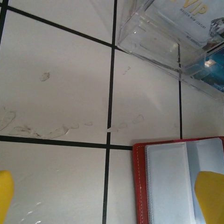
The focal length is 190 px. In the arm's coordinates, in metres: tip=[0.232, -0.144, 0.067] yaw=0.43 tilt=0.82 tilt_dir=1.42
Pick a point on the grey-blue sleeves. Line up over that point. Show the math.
Grey-blue sleeves: pixel (169, 182)
Where the gripper would land: (64, 169)
Gap right in the picture ≈ 0.103 m
Gap up in the picture ≈ -0.017 m
Picture right, in the arm's axes = (cos(yaw), sin(yaw)) = (cos(0.43), sin(0.43)) = (0.909, 0.417)
Picture up, in the arm's axes = (-sin(yaw), cos(yaw)) = (-0.417, 0.909)
Move = gap right × picture right + gap up × picture up = 0.103 × (0.909, 0.417) + (-0.017) × (-0.417, 0.909) = (0.101, 0.027) m
Goal = tip + move = (0.232, -0.144) + (0.101, 0.027) = (0.333, -0.117) m
Length of the move = √(0.101² + 0.027²) = 0.105 m
Lined up to begin with (within 0.02 m)? 0.105 ≥ 0.02, so no
